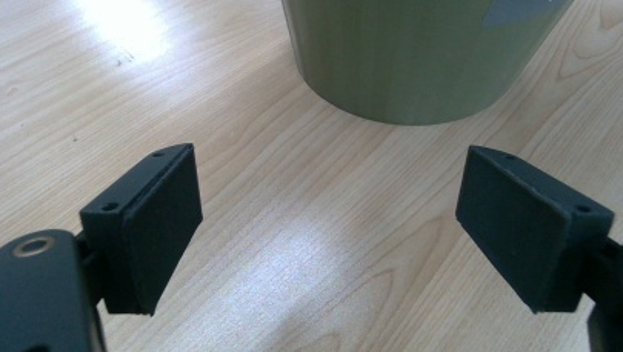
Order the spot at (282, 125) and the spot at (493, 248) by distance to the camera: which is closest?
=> The spot at (493, 248), I think.
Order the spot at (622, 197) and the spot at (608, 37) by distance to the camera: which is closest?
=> The spot at (622, 197), I think.
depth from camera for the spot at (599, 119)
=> Approximately 202 mm.
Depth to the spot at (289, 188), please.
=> That's 192 mm.
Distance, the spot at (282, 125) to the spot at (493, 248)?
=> It comes to 155 mm.
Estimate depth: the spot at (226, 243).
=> Close to 176 mm.
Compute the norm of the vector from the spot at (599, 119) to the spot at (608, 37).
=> That's roughly 87 mm.
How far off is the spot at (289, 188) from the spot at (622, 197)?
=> About 176 mm apart.
